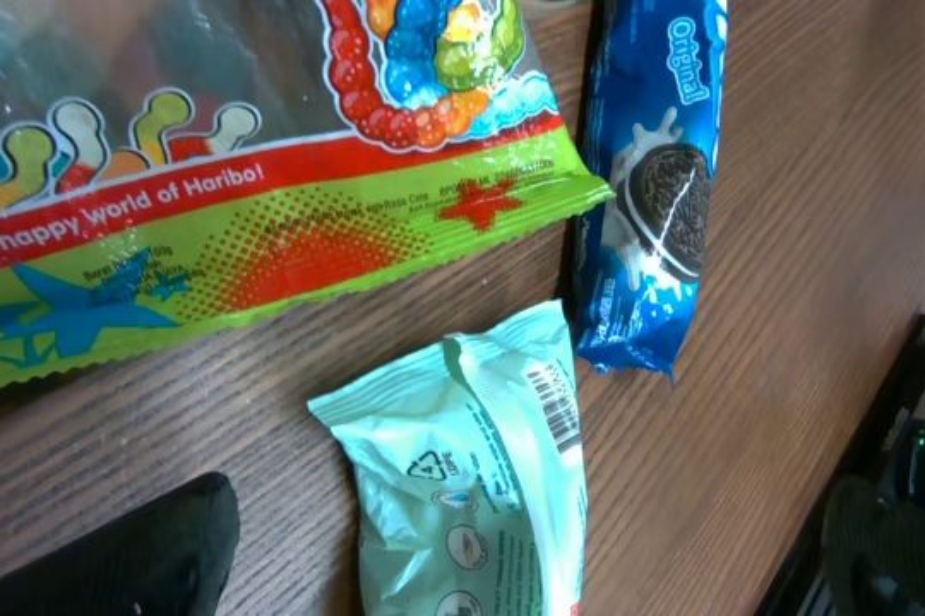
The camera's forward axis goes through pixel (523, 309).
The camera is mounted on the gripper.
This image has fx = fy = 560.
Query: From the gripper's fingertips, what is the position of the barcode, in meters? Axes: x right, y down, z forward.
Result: (0.009, -0.012, 0.064)
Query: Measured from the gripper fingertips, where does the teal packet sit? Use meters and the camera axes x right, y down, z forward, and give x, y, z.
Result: (-0.015, -0.006, 0.037)
